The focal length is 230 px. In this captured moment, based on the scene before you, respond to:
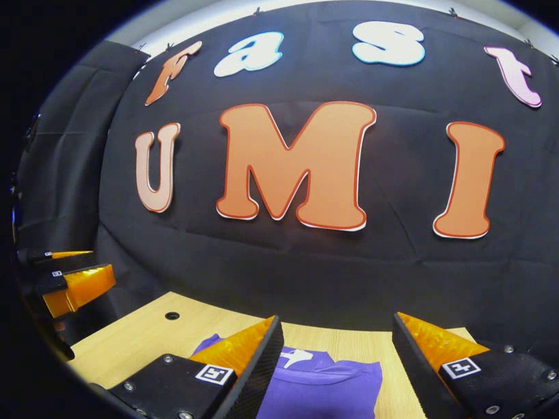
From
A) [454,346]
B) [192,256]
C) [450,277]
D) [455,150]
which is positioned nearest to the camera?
[454,346]

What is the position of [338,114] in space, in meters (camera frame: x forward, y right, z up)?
(0.412, 0.113, 0.229)

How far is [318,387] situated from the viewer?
32.1 cm

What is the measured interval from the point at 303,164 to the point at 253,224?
20.4 centimetres

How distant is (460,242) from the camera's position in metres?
0.379

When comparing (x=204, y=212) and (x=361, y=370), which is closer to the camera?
(x=361, y=370)

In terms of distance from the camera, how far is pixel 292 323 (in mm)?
601

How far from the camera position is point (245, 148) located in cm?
49.2

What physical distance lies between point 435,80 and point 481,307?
2.430 feet

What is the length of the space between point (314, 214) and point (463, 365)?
0.438 metres

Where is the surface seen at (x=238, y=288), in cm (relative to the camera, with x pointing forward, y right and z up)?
(61.5, -13.2, -26.2)

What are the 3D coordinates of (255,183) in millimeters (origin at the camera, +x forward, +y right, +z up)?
(504, -57, 69)

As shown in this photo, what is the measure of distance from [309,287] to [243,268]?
0.626 feet

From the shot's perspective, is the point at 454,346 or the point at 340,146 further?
the point at 340,146

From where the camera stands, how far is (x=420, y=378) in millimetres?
55

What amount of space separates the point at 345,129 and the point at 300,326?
2.091ft

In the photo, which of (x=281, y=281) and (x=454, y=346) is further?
(x=281, y=281)

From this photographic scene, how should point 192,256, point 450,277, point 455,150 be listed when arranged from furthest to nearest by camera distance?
point 192,256 → point 450,277 → point 455,150

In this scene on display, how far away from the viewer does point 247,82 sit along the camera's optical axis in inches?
18.81

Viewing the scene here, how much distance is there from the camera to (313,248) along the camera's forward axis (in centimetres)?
50.2

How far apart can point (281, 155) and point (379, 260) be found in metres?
0.353

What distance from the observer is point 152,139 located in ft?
1.941

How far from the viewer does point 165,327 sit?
0.533 metres
